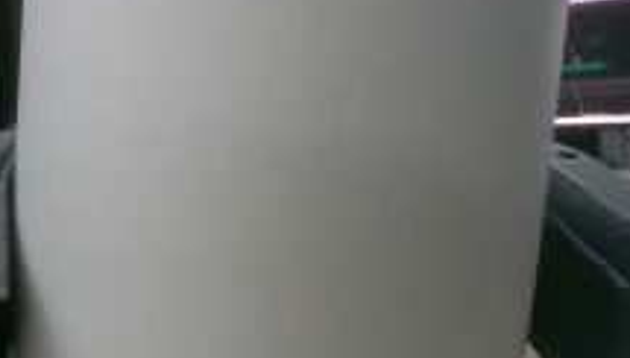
Q1. What's the distance from my viewpoint to the point at [484, 183]? Round it.
A1. 7 centimeters

Q2. What's the distance from my viewpoint to the point at [616, 233]? Round it.
A2. 8 centimeters

Q3. What's the distance from my viewpoint to the point at [206, 286]? Round it.
A3. 6 centimeters

Q4. What's the distance from my viewpoint to the point at [171, 300]? Round it.
A4. 6 centimeters

